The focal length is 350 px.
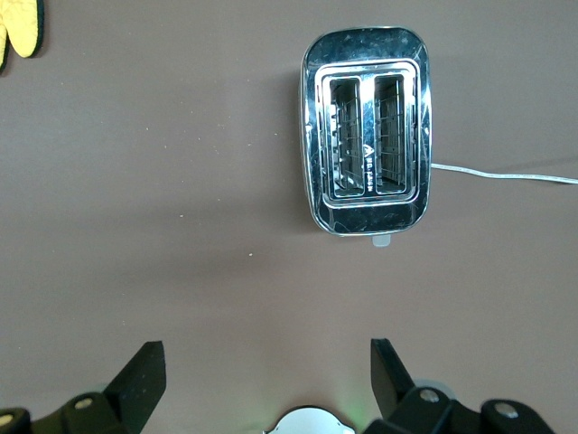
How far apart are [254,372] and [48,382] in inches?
16.34

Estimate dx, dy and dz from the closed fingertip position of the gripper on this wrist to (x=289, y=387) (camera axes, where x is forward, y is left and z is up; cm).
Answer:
(53.2, -0.7, -27.8)

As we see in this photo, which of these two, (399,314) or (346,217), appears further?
(399,314)

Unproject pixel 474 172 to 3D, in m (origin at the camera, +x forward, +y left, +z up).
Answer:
(0.605, -0.319, 0.080)

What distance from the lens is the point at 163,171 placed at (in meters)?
0.607

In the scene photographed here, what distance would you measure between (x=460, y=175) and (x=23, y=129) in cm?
75.6

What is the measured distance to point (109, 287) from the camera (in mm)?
650

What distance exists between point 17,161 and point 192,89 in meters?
0.332

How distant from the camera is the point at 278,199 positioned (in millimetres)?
618

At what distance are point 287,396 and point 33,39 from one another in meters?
0.770

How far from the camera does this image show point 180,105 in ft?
1.916

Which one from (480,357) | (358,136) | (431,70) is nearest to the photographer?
(358,136)

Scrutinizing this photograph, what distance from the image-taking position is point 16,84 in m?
0.576

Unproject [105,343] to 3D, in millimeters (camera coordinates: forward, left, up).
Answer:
(675, 362, -243)

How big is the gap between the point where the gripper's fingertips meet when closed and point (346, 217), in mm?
292

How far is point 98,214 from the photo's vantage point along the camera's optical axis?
0.621 m

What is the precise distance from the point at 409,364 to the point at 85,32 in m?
0.827

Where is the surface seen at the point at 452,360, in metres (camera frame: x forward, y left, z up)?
(0.683, -0.317, -0.279)

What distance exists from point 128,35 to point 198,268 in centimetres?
40.8

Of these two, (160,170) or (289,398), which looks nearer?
(160,170)

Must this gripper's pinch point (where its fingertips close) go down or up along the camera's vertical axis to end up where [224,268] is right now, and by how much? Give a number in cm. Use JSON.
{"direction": "down", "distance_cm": 3.2}

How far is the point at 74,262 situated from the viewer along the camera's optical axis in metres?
0.639

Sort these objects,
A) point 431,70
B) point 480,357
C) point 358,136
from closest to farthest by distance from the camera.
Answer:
point 358,136
point 431,70
point 480,357

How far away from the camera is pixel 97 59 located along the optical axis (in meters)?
0.568

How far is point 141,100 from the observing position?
0.582m

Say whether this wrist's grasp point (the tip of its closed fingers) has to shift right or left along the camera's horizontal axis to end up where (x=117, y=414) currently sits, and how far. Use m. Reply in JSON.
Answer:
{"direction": "left", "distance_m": 0.045}

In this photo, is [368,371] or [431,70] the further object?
[368,371]
